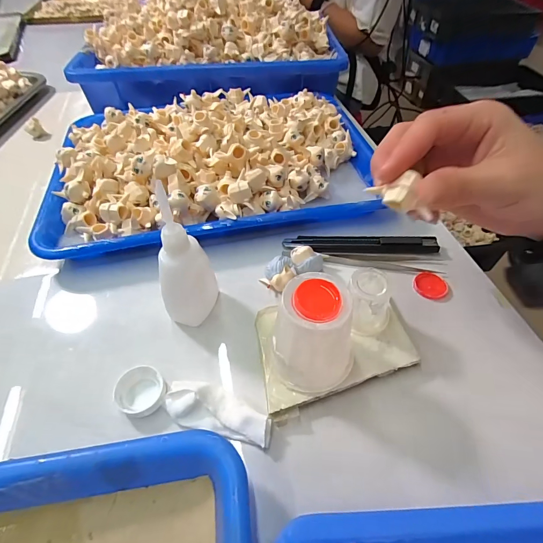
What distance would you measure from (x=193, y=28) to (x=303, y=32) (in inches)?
5.78

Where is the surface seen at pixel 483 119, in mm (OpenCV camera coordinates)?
(116, -83, 185)

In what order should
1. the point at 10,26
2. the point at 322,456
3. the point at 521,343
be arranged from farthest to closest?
the point at 10,26
the point at 521,343
the point at 322,456

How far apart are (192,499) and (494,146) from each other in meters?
0.254

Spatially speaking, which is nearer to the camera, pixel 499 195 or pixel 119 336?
pixel 499 195

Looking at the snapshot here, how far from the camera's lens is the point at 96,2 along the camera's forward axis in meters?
0.828

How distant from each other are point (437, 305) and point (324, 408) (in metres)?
0.124

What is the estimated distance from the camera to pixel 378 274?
0.754 feet

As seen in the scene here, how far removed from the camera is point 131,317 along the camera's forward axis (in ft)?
0.877

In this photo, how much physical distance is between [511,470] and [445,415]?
0.041 m

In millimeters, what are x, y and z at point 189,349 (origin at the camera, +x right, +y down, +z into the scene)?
(-60, 57, 246)

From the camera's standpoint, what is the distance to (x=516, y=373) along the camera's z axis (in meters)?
0.231

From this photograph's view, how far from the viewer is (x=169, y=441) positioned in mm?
180

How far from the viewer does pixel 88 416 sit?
0.715 ft

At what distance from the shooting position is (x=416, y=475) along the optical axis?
190mm

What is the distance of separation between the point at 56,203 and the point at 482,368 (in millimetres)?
378

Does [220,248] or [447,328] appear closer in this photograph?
[447,328]

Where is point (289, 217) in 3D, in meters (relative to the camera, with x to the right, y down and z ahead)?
(0.016, -0.047, 0.295)

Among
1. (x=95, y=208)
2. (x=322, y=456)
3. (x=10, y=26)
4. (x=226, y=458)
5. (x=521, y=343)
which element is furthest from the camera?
(x=10, y=26)

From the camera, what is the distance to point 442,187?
0.573 feet

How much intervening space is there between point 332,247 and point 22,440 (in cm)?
25.9

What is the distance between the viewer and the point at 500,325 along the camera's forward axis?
0.839 ft

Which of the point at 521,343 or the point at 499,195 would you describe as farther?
the point at 521,343
